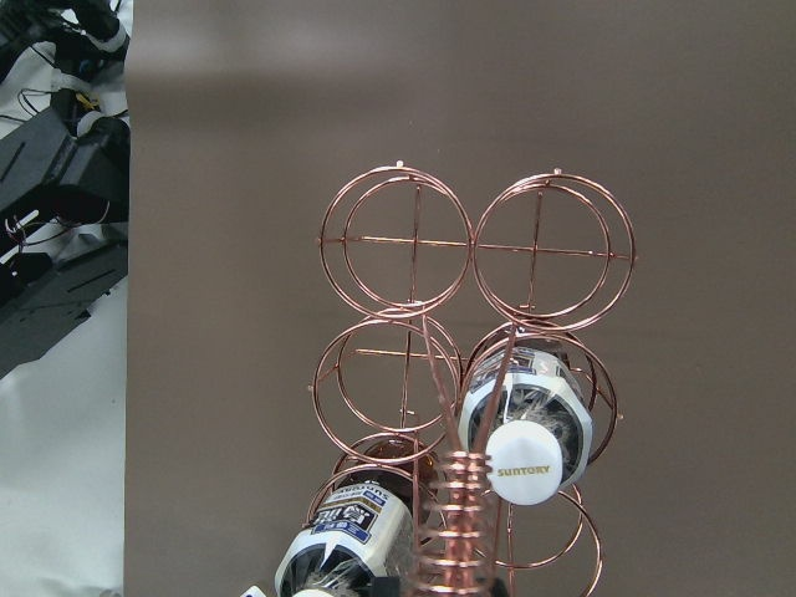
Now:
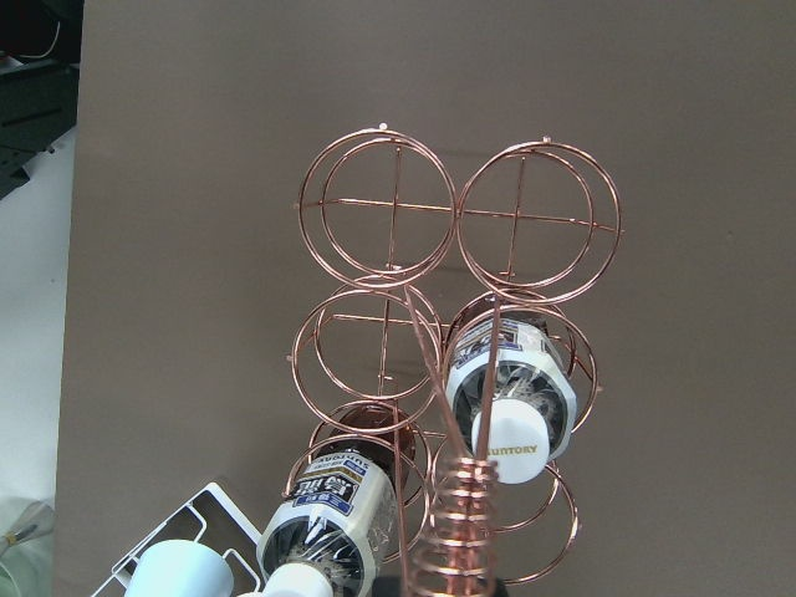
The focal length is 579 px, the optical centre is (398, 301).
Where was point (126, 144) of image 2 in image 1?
[169, 309]
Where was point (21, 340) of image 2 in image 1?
[89, 451]
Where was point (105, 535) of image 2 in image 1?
out of view
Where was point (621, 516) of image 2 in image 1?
out of view
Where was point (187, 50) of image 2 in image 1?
[216, 230]
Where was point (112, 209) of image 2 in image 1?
[160, 362]
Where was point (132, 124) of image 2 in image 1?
[174, 292]
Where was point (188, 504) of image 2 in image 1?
out of view
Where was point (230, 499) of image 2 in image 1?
out of view
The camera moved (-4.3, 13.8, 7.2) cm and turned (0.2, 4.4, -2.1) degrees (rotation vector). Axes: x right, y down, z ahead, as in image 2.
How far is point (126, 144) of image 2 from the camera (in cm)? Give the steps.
In image 1: (169, 309)
Lens distortion: small
Corrected for the turn = (169, 309) rotated by (-0.2, -4.4, 2.1) degrees = (116, 302)
Shift in y = 302 - 144 = 158 px
Pixels from centre = 302 - 301 = 1 px
Depth = (focal length * move down - pixels from centre * move ahead) / shift = (579 * 13.8 - 1 * 7.2) / 158 = (7990.2 - 7.2) / 158 = 7983 / 158 = 50.5 cm
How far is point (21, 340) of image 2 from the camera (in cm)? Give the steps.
In image 1: (89, 451)
Lens distortion: small
Corrected for the turn = (89, 451) rotated by (-0.2, -4.4, 2.1) degrees = (23, 447)
Shift in y = 447 - 340 = 107 px
Pixels from centre = 447 - 301 = 146 px
Depth = (focal length * move down - pixels from centre * move ahead) / shift = (579 * 13.8 - 146 * 7.2) / 107 = (7990.2 - 1051.2) / 107 = 6939 / 107 = 64.9 cm
